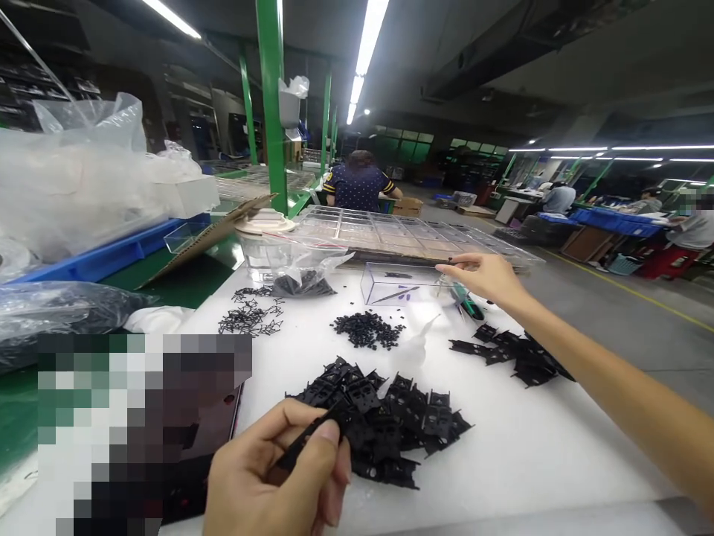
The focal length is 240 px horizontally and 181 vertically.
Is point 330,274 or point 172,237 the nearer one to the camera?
point 330,274

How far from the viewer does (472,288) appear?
295 mm

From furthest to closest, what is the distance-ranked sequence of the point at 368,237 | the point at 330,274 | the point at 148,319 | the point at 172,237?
the point at 172,237 > the point at 368,237 > the point at 330,274 > the point at 148,319

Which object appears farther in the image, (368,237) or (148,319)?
(368,237)

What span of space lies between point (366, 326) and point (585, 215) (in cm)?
382.8

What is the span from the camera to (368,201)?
4.439ft

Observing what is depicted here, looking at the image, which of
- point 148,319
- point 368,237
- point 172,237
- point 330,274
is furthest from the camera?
point 172,237

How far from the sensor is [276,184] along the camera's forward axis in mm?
681

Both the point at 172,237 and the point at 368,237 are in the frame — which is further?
the point at 172,237

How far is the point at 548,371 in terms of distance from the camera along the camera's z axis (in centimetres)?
28.6

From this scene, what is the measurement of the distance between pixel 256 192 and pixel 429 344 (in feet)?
3.837

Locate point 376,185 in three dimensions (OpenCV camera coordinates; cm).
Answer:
(11.6, -62.8, 136.3)

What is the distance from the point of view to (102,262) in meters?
0.429

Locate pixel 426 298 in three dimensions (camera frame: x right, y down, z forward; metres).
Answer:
(0.122, 0.070, 0.409)

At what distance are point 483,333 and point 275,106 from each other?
74.6cm

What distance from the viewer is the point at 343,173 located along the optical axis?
1339mm

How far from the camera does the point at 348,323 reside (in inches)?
12.92

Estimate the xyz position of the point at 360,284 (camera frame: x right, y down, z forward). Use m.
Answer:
(0.009, 0.041, 0.437)

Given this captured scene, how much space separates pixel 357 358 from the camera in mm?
282

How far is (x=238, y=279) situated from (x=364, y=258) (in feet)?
0.839

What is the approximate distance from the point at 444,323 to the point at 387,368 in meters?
0.130

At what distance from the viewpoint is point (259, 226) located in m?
0.360

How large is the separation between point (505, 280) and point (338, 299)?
24.1 cm
